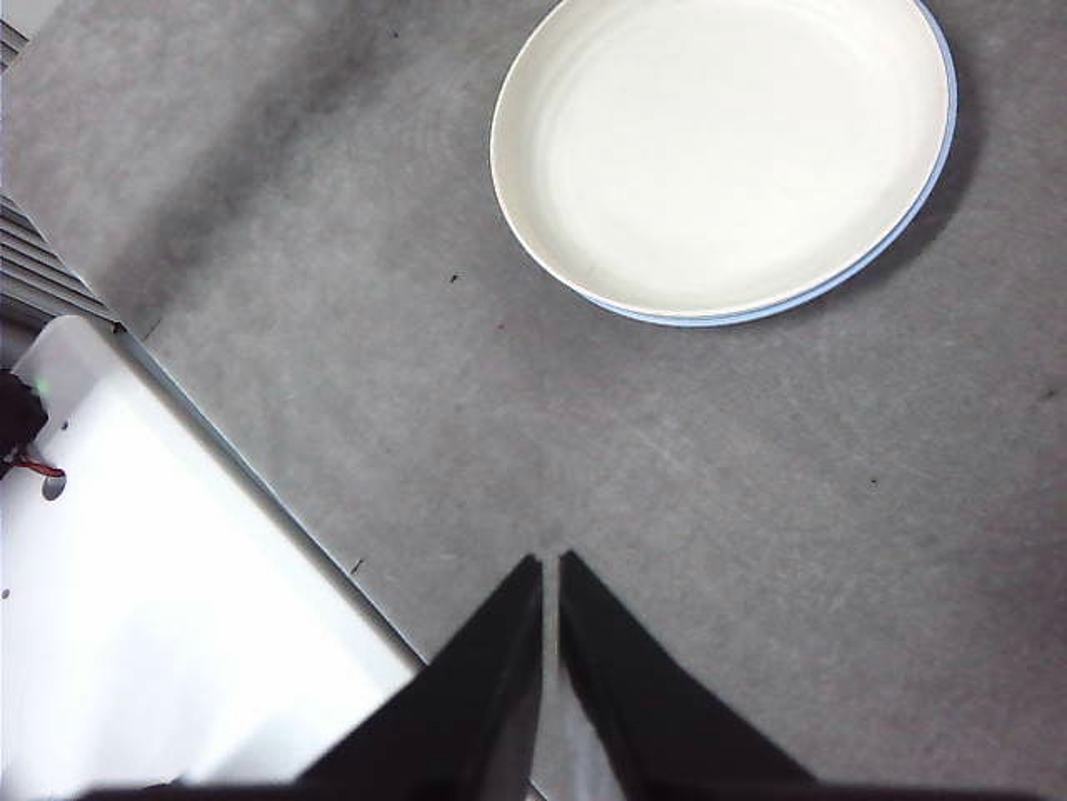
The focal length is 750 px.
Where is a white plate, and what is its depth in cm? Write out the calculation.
Location: (706, 159)
Endpoints: (492, 162), (942, 162)
Size in the image = 942 - 492 = 450 px
True size ~ 20.5 cm
Distance = focal length * true size / size in the image = 750 * 20.5 / 450 = 34.2 cm
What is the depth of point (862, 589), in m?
0.294
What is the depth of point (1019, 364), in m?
0.298
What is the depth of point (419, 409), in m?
0.388
